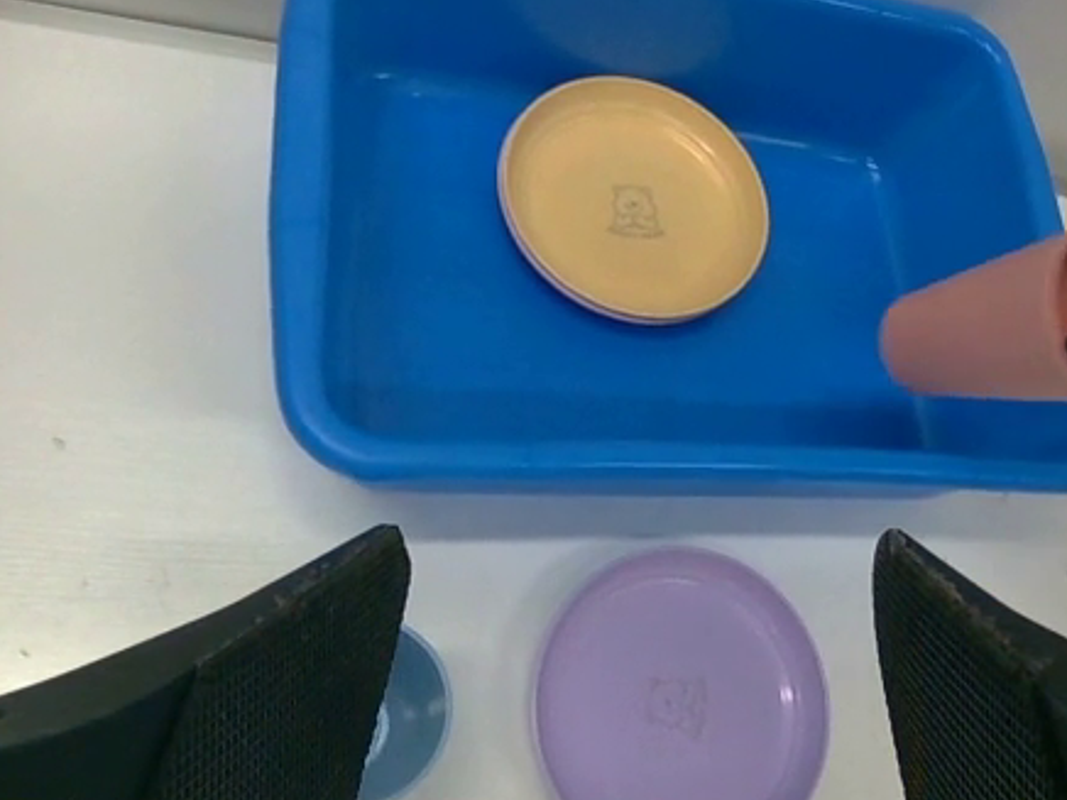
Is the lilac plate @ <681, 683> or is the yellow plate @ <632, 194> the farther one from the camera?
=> The yellow plate.
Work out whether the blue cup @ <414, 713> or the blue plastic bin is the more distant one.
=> The blue plastic bin.
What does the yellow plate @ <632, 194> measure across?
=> 198 millimeters.
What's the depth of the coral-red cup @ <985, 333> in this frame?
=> 519 millimeters.
